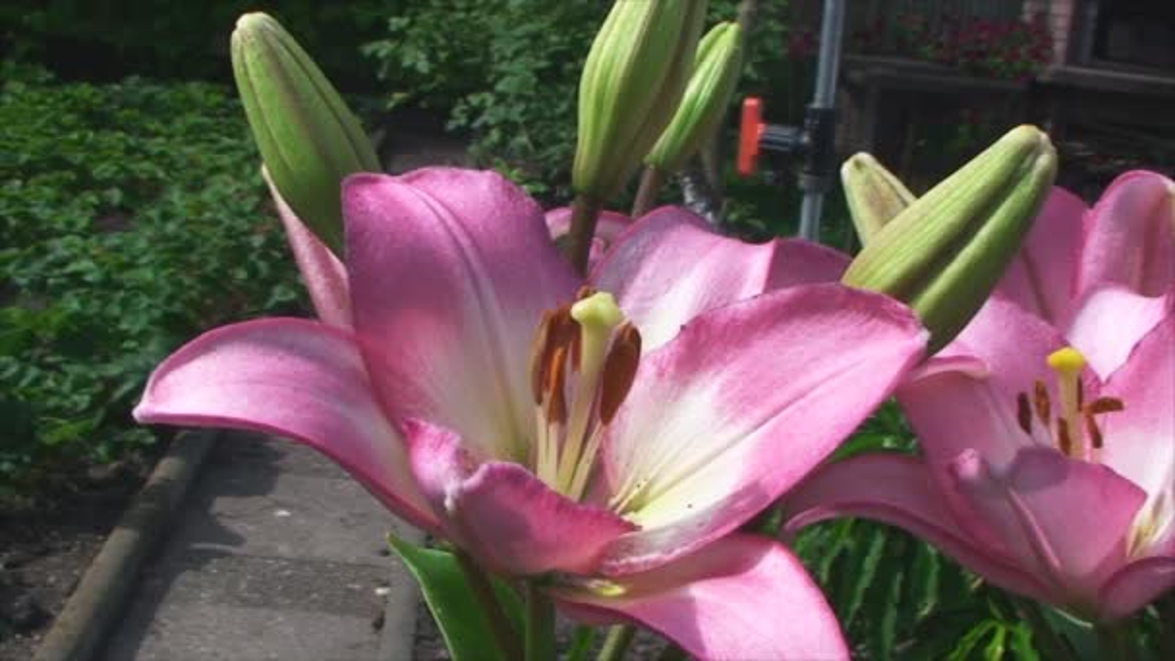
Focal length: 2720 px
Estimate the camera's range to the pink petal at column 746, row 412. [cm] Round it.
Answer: Roughly 65 cm
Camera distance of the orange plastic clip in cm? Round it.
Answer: Roughly 164 cm
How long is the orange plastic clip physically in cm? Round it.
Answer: Roughly 5 cm
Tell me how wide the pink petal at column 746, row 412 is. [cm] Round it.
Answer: Roughly 4 cm
